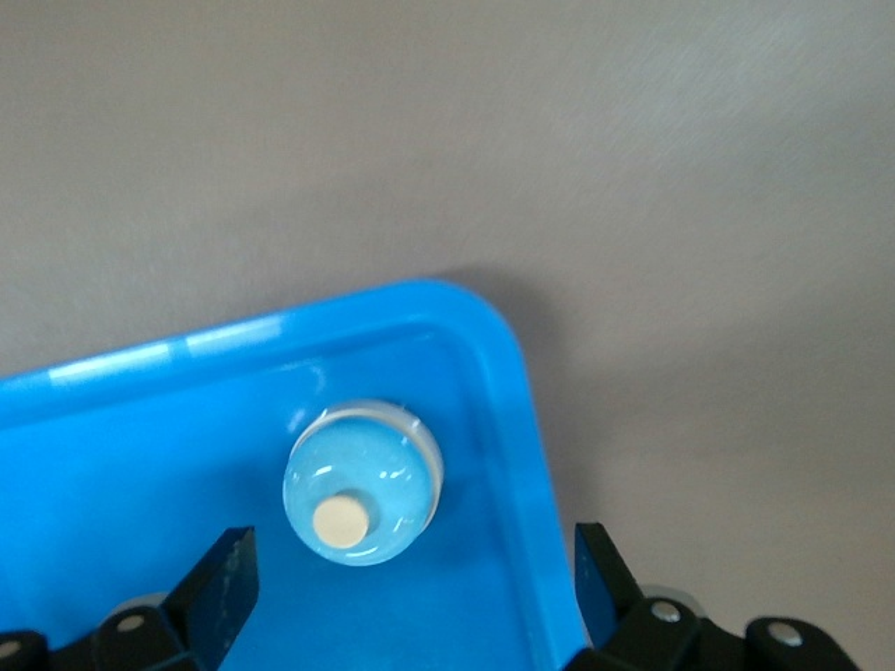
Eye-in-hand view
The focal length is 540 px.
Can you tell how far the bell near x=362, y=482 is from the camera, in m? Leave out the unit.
0.195
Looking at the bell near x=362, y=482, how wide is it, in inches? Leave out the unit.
2.5
